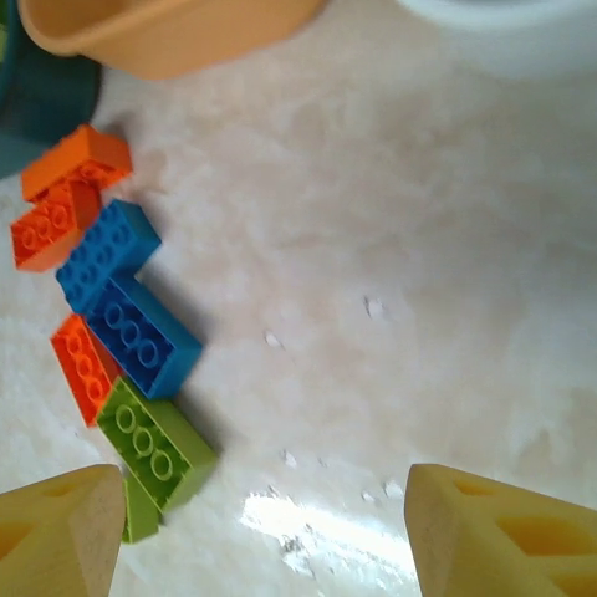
required vertical TCP shift to the orange tub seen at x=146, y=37, wrist frame = 9 cm up
fingertip-nearest of the longer lime green brick seen at x=166, y=454, the orange brick seen at x=91, y=156 = the longer lime green brick
estimated depth of the orange tub = 22 cm
the orange tub horizontal offset from tool tip = 5 cm left
